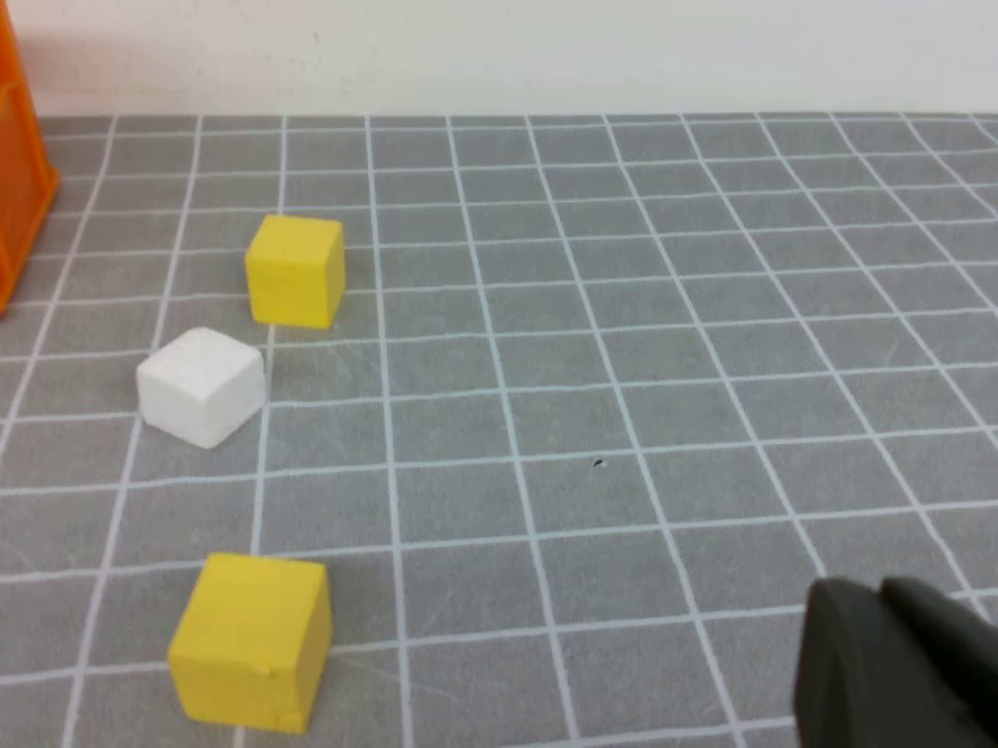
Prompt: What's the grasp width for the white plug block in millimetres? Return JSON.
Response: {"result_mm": 46}

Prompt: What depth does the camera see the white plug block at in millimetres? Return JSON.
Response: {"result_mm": 357}

